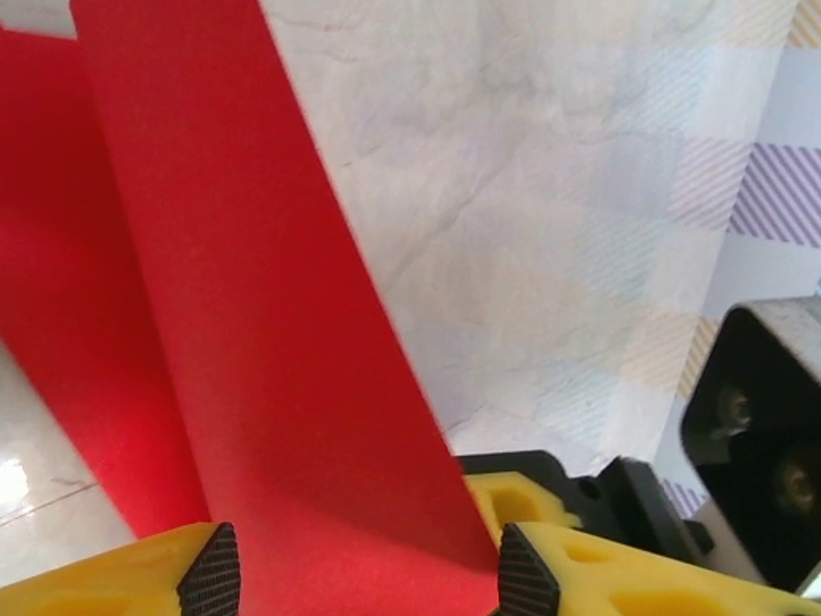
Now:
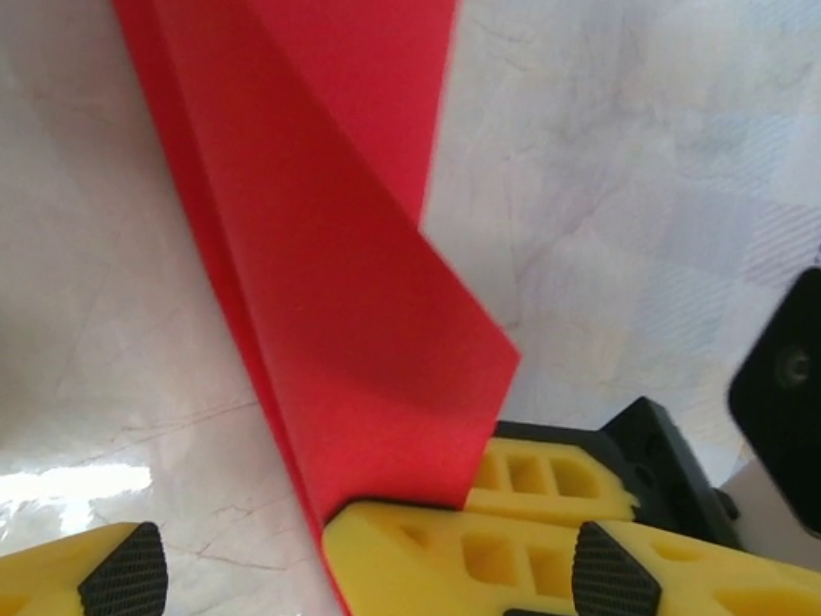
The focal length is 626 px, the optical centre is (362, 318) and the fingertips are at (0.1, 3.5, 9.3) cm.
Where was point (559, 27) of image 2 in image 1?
[394, 5]
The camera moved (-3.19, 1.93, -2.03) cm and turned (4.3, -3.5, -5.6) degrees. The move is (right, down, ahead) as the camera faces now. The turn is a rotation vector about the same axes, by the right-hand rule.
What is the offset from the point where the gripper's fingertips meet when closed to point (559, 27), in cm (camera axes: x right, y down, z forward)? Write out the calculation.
In image 1: (394, 5)
Lens distortion: small
Corrected for the turn = (394, 5) rotated by (-4.3, 3.5, 5.6) degrees = (458, 66)
Shift in x = 458 − 559 = -101 px
Pixels from centre = 458 − 362 = 96 px
Depth = (focal length × move right − pixels from centre × move ahead) ÷ shift = (626 × (-3.19) − 96 × (-2.03)) ÷ (-101) = (-1996.94 − (-194.88)) ÷ (-101) = -1802.06 ÷ (-101) = 17.8 cm
Right of the camera ≈ 5.7 cm
Down from the camera ≈ -8.4 cm
Offset = (right, down, depth) − fingertips = (5.7, -8.4, 17.8) − (0.1, 3.5, 9.3) = (5.6, -11.9, 8.5) cm
Would closing now pinch that exact spot? no
